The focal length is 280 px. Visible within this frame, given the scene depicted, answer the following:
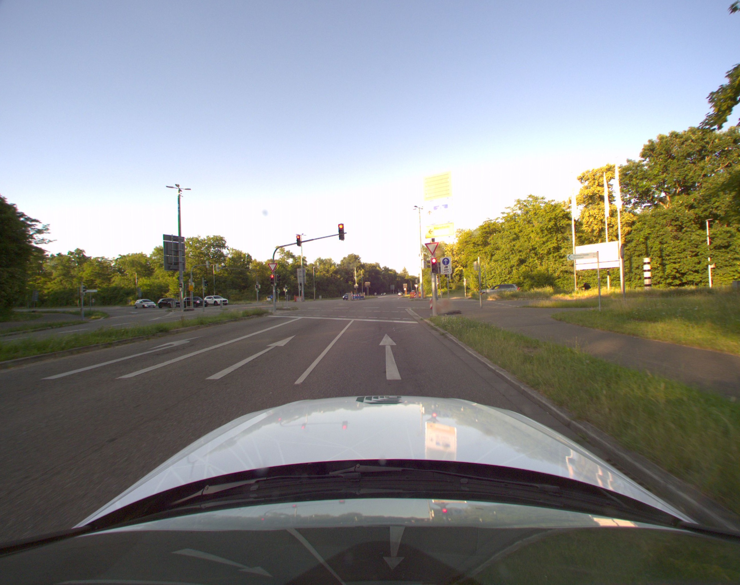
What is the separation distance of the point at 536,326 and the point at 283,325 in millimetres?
10203

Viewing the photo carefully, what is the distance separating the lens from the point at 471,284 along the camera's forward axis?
55.5m

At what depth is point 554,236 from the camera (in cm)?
5121

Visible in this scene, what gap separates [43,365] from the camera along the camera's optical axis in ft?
19.8

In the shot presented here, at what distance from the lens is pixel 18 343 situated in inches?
265

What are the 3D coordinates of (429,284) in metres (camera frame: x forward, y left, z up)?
(70.11, -13.68, 1.63)

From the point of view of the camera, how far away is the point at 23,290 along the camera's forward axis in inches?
1224

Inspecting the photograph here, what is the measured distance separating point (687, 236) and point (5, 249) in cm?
7340

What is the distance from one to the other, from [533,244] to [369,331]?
59.7 m

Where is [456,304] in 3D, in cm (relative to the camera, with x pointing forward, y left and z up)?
(2370, -693, -112)

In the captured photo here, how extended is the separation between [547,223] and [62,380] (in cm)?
5808

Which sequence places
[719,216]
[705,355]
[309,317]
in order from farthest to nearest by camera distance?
[309,317] → [719,216] → [705,355]

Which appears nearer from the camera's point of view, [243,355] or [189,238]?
[243,355]

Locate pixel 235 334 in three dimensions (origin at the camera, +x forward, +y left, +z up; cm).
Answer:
(1024, 518, -160)

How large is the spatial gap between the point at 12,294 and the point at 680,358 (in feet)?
150

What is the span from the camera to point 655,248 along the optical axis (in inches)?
1396

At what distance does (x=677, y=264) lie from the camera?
35.1m

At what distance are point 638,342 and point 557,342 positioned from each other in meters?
1.82

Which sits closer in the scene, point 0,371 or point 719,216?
point 0,371

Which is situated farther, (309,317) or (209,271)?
(209,271)

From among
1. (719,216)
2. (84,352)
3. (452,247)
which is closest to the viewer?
(84,352)

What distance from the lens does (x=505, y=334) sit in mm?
7305

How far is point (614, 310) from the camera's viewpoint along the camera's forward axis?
11.1 meters
